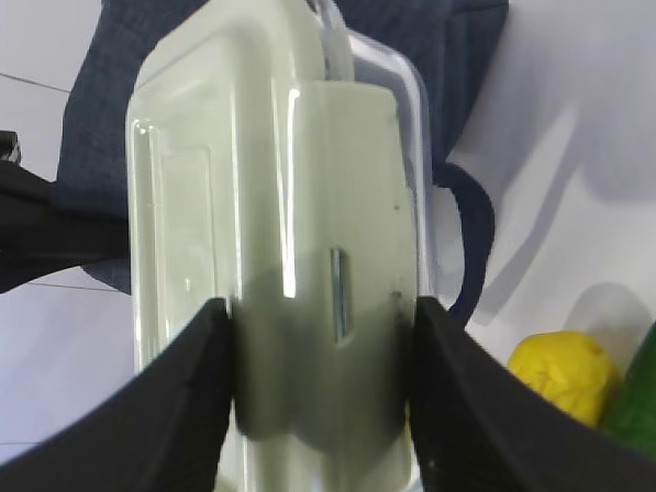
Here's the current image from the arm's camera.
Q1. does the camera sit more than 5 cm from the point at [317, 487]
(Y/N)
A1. Y

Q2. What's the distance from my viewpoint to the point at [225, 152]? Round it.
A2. 11 cm

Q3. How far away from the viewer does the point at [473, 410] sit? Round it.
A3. 8 cm

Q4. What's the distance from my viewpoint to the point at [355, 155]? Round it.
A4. 10 cm

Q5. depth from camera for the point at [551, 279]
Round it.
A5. 27 cm

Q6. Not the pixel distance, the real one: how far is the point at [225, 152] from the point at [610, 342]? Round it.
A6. 21 cm

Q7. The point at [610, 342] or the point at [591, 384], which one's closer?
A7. the point at [591, 384]

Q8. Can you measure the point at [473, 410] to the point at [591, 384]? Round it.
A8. 16 cm

